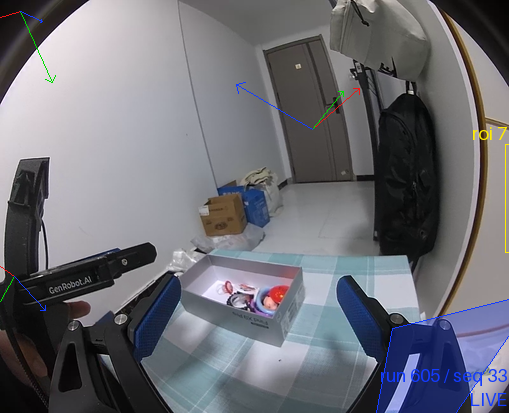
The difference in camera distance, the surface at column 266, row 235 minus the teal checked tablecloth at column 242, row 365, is 123.4 cm.
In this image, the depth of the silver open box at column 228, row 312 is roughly 22.0 cm.
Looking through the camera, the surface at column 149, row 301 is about 7.6 cm away.
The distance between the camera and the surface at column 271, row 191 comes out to 163.3 cm.
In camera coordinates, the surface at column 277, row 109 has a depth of 226.8 cm.
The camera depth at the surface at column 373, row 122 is 74.0 cm.
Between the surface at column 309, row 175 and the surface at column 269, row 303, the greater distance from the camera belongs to the surface at column 309, row 175.
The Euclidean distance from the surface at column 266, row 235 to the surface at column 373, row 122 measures 102.6 cm.
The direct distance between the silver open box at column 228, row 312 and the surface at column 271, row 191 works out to 146.5 cm.
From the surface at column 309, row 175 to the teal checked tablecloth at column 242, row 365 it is 255.5 cm.
